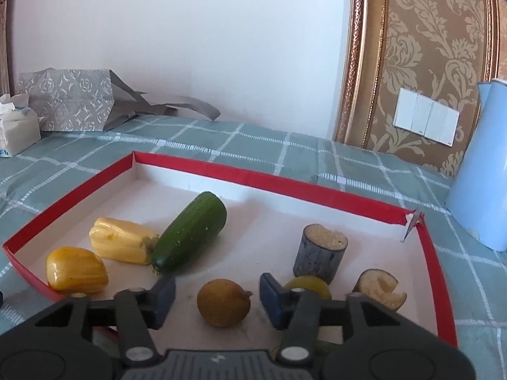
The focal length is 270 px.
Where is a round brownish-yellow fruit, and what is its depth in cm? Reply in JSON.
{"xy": [224, 303], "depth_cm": 14.6}
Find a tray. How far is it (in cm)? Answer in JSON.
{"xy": [147, 189], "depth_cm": 28.3}
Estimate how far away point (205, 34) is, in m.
0.571
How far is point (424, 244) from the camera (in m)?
0.181
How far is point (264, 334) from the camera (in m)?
0.153
